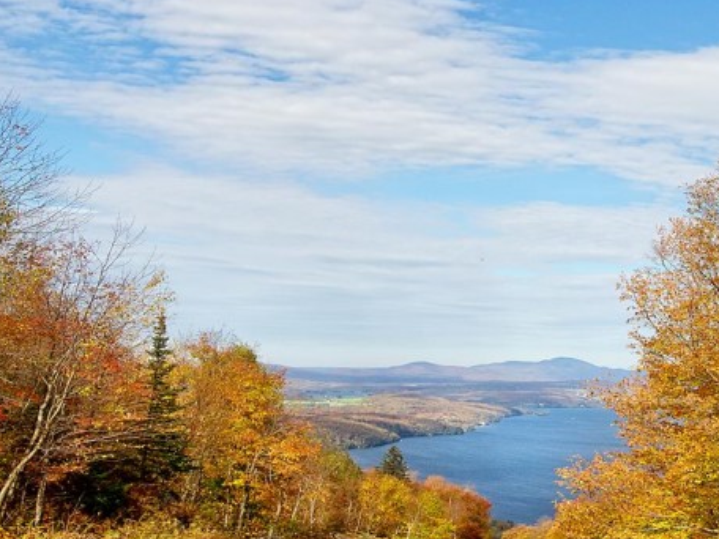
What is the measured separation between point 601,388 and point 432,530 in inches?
2408

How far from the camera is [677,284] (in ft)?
62.3

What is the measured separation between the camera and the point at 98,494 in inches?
1345

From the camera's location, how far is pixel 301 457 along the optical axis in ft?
149

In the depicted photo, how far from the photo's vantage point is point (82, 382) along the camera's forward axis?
28.0 metres

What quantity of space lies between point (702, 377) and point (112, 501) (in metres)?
23.8

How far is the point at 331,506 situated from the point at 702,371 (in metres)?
56.2

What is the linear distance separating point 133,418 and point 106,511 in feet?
25.0

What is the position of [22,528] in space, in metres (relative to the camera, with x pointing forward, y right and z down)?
(27.03, -9.33, 7.23)

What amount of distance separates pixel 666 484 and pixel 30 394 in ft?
63.6

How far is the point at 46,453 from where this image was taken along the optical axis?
26605mm

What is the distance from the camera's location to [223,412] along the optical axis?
42977mm

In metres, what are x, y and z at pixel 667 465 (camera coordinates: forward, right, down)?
(19.87, 7.13, 4.47)

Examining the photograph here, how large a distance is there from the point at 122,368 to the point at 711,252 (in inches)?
748

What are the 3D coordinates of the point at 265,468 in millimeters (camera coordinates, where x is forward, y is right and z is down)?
(46365, -4445, 9922)

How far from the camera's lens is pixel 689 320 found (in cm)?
1862

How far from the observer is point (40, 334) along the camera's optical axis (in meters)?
28.0

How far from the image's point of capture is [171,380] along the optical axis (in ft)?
146
